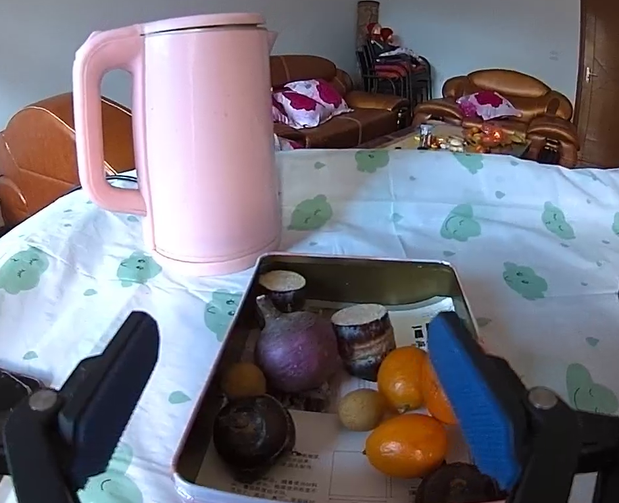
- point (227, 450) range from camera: 0.180 m
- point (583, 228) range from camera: 0.442 m
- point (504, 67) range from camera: 3.585 m
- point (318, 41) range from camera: 3.675 m
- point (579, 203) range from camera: 0.457 m
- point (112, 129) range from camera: 1.133 m
